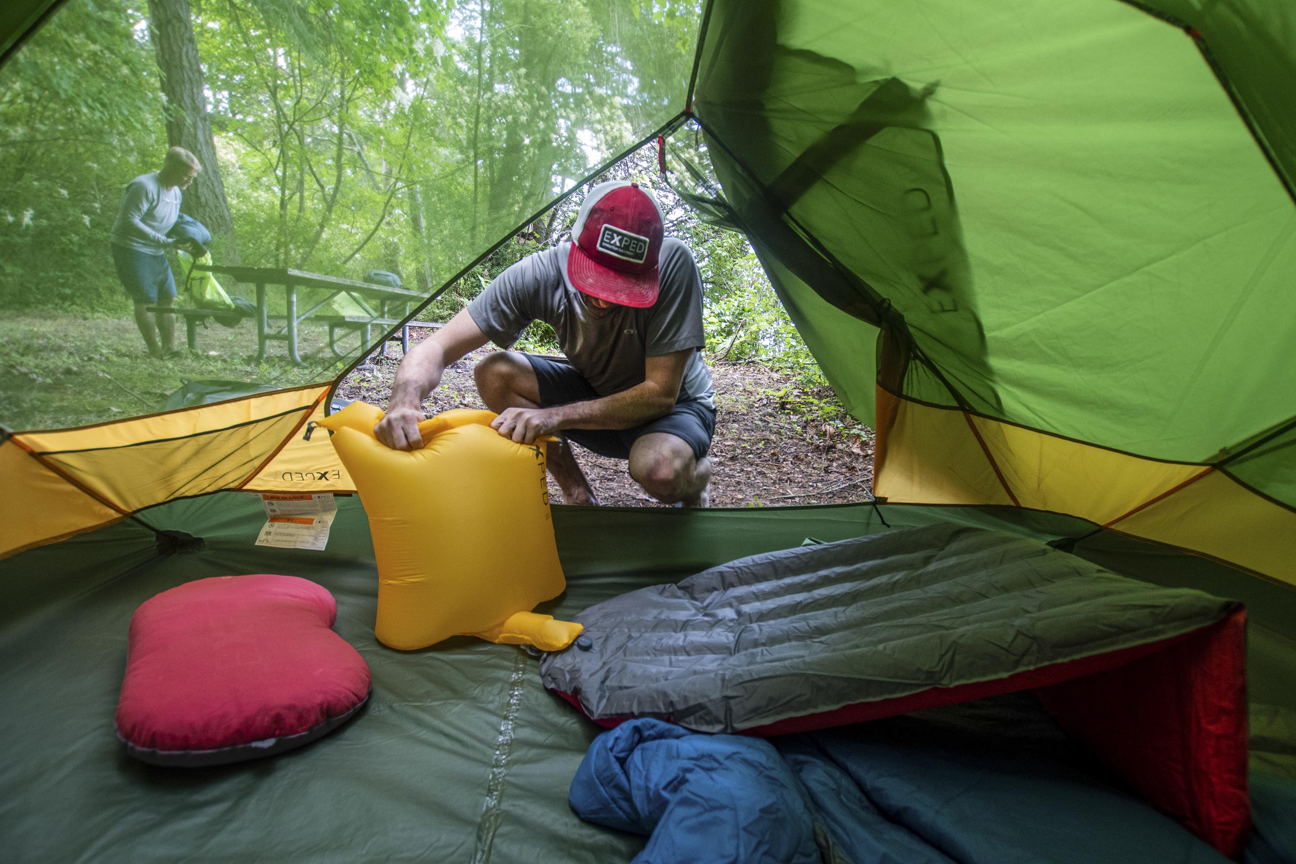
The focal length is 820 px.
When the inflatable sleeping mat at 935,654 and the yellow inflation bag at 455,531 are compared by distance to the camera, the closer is the inflatable sleeping mat.
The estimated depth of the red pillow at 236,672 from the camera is 1.17 metres.
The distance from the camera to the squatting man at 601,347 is 1.90 metres.
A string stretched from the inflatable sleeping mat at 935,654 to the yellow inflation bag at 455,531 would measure 0.79 metres.
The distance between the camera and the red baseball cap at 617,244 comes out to 1.68 metres.
